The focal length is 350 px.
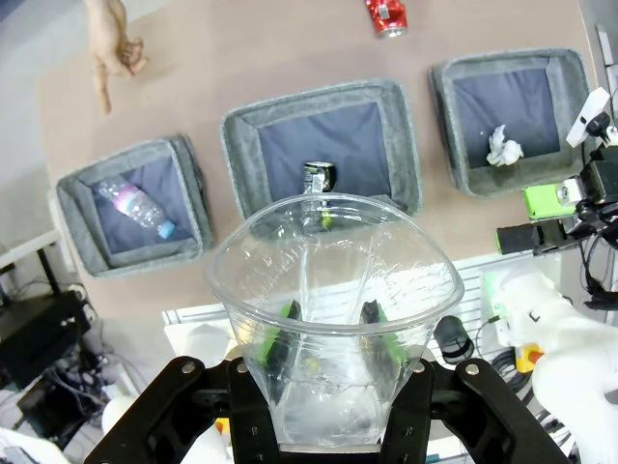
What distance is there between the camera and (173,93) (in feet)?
1.864

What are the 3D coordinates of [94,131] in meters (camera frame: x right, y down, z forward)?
(-0.448, -0.215, 0.596)

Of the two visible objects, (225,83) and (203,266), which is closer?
(225,83)

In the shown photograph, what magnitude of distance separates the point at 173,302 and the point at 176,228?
16.8 centimetres

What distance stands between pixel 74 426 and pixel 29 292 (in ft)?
3.427

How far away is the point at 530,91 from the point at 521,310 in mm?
460

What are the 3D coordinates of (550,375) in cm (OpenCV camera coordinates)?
(40.1, 23.3, 46.2)

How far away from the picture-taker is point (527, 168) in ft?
1.792

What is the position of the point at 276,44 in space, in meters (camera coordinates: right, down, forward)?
(-0.062, -0.327, 0.534)

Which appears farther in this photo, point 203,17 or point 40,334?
point 40,334

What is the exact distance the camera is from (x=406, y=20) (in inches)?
18.44

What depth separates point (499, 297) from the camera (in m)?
0.763

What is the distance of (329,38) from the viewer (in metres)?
0.524

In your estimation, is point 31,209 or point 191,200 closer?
point 191,200

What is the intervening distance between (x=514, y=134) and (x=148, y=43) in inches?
27.41

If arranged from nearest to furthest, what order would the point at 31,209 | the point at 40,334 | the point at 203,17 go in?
the point at 203,17, the point at 40,334, the point at 31,209

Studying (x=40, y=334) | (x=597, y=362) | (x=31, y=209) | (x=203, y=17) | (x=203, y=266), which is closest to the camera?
(x=597, y=362)

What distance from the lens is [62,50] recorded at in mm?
1347

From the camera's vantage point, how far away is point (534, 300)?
64.8cm

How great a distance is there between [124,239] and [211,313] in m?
0.307

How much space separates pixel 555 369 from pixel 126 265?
84.1 centimetres

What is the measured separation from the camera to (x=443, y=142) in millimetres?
562

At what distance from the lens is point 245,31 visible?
0.529m
